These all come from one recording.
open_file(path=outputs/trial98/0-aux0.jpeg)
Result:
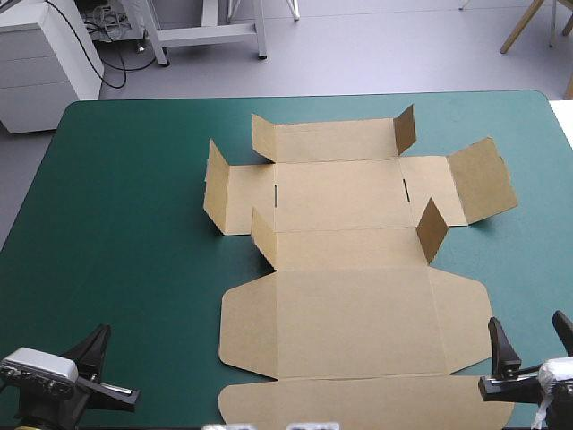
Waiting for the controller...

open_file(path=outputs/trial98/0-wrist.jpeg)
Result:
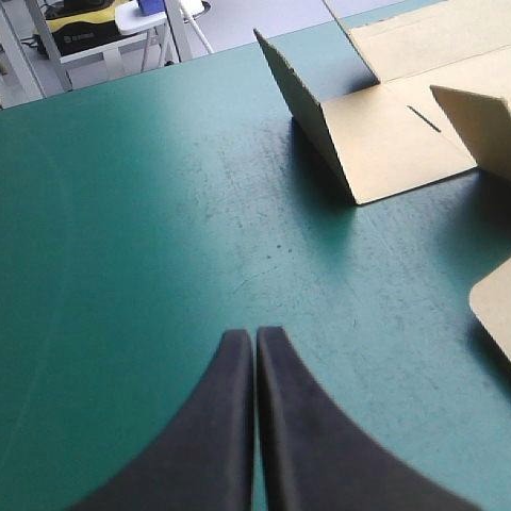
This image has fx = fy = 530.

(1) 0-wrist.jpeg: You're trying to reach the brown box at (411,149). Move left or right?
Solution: right
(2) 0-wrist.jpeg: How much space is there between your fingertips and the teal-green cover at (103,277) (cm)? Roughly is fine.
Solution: 32 centimetres
